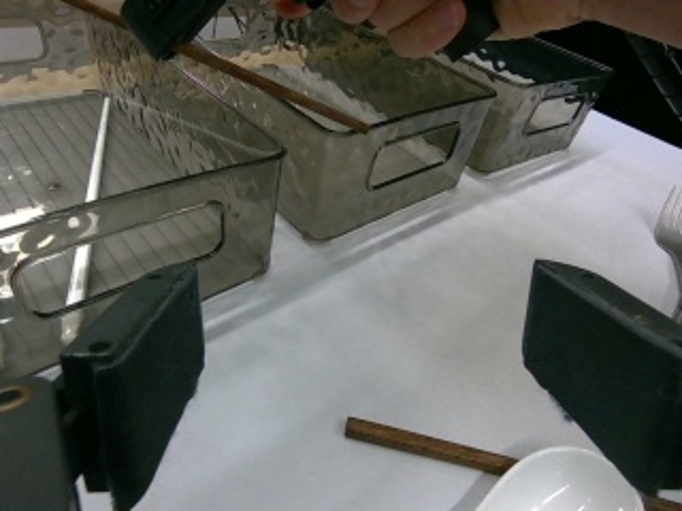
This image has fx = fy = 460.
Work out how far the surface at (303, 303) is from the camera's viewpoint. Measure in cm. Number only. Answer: 24.7
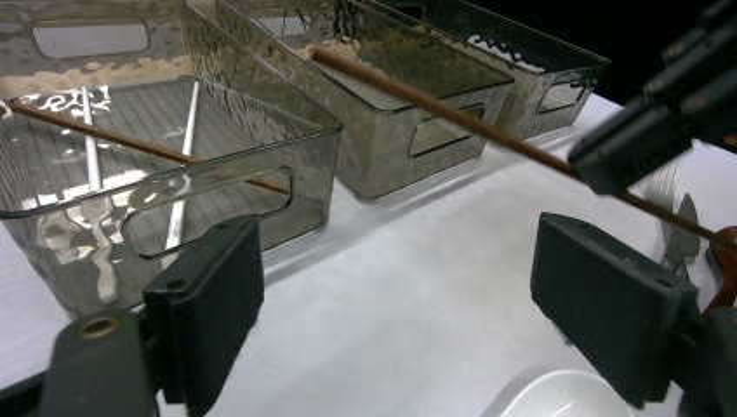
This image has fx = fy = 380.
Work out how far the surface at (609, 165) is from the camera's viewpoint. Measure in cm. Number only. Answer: 16.2
